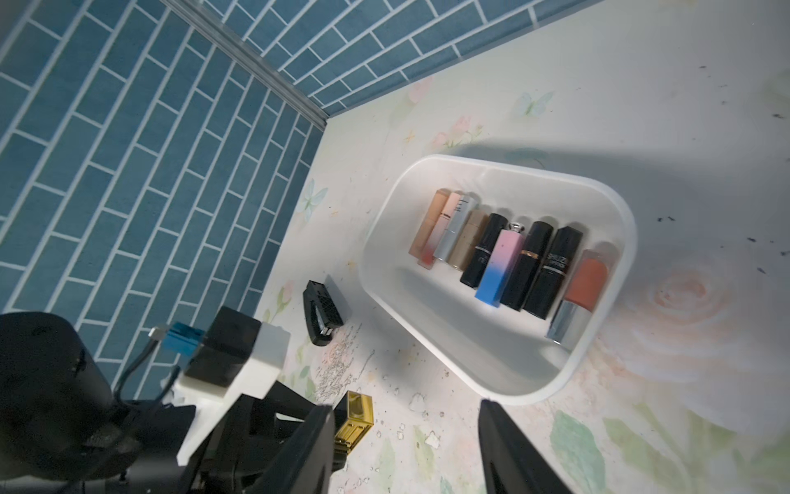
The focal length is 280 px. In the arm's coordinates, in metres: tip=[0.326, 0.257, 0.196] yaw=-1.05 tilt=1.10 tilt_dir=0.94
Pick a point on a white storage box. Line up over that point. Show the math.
White storage box: pixel (620, 205)
Spot straight below the gripper: (548, 415)
Error right in the picture ≈ 0.087 m
Error up in the picture ≈ 0.115 m
Picture right, in the arm's axes = (cos(yaw), sin(yaw)) = (cos(-1.05), sin(-1.05)) = (0.498, -0.867)
Picture up, in the arm's axes = (-sin(yaw), cos(yaw)) = (0.867, 0.498)
Move = error right × picture right + error up × picture up = 0.087 × (0.498, -0.867) + 0.115 × (0.867, 0.498) = (0.143, -0.018) m
Goal = tip + move = (0.326, 0.257) + (0.143, -0.018) = (0.469, 0.239) m
Length of the move = √(0.143² + (-0.018)²) = 0.144 m
Lined up to begin with (within 0.02 m)? 0.144 ≥ 0.02, so no
